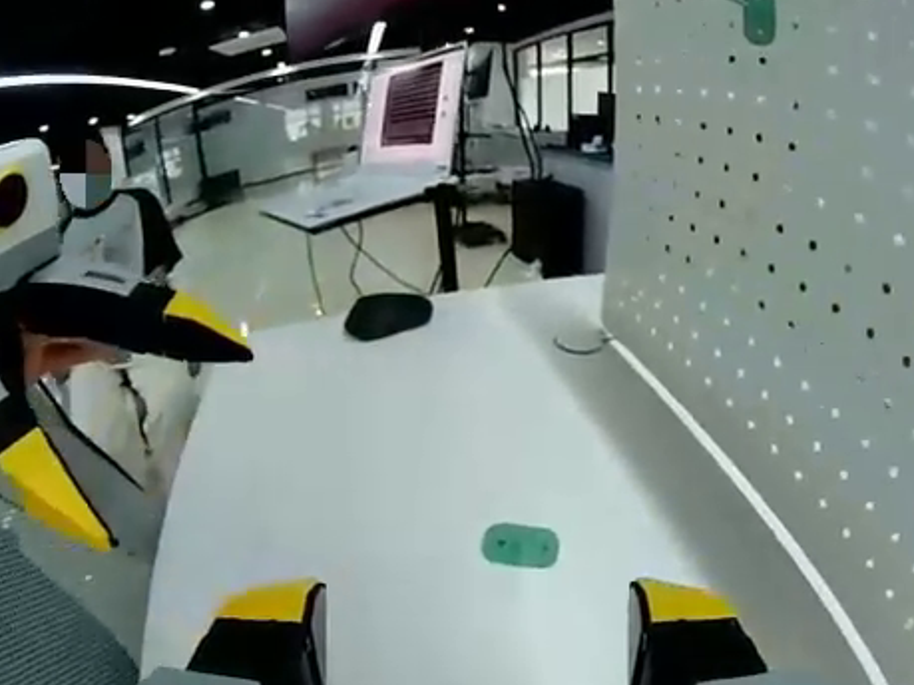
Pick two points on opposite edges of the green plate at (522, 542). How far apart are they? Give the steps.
Actual size ≈ 4.7 cm
Edge pixels: (480, 541), (560, 549)
Apparent size = √((560 − 480)² + (549 − 541)²) = 80 px
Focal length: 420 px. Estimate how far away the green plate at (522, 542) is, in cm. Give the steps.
Distance from the camera = focal length × actual size / apparent size = 420 × 4.7 / 80 = 24.7 cm
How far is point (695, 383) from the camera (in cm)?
29.8
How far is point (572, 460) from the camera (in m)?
0.29
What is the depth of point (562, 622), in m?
0.20
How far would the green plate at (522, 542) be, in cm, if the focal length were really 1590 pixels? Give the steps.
Distance from the camera = focal length × actual size / apparent size = 1590 × 4.7 / 80 = 93.4 cm
